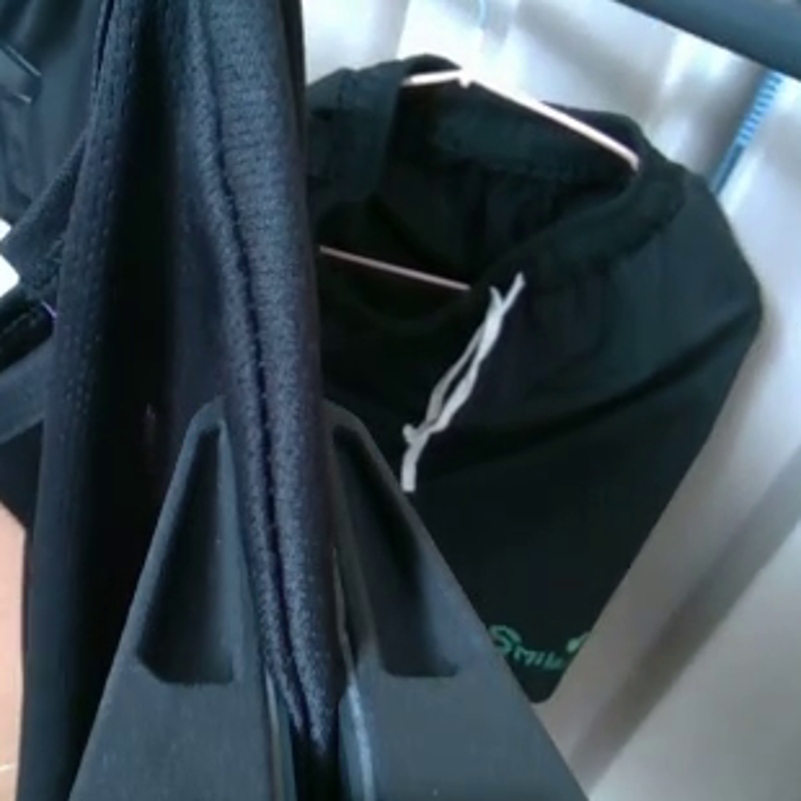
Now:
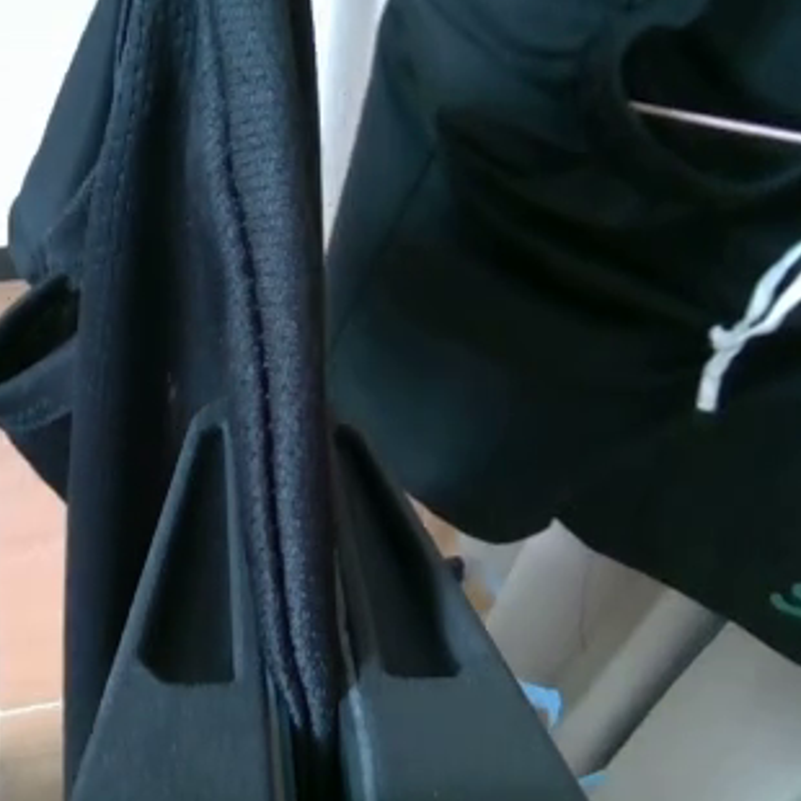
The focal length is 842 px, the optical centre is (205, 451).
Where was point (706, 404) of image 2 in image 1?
[408, 487]
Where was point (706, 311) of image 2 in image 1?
[399, 413]
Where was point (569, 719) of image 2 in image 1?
hidden
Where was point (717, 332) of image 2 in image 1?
[408, 429]
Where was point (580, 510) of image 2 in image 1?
hidden
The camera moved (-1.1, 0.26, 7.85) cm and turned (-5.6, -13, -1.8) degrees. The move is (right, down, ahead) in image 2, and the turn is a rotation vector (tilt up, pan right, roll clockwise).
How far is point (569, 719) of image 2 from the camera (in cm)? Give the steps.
In image 1: hidden, so can't triangulate
Estimated depth ≈ 115.0 cm
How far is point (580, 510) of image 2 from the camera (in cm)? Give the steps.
In image 1: hidden, so can't triangulate
Estimated depth ≈ 63.4 cm
